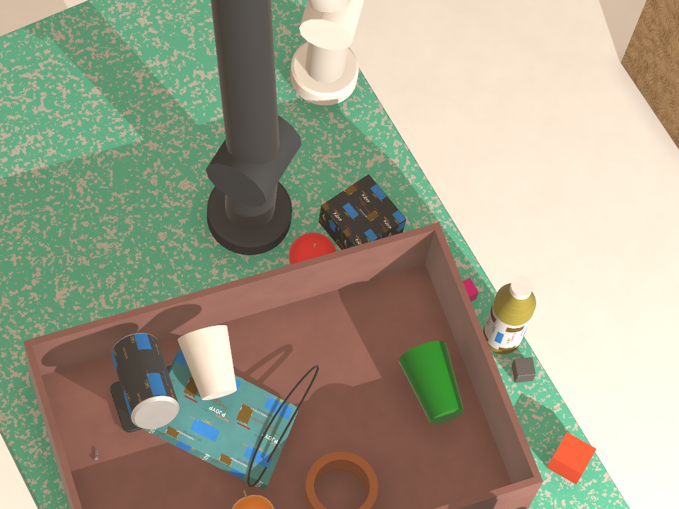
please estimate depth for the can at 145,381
8.6 ft
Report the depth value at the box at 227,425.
8.8 ft
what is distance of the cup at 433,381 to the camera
9.0 ft
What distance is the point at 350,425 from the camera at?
9.1 ft
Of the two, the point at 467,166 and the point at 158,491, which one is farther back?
the point at 467,166
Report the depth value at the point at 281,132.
8.8 ft
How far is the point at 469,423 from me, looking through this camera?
9.1 ft
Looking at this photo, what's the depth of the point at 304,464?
9.0 ft
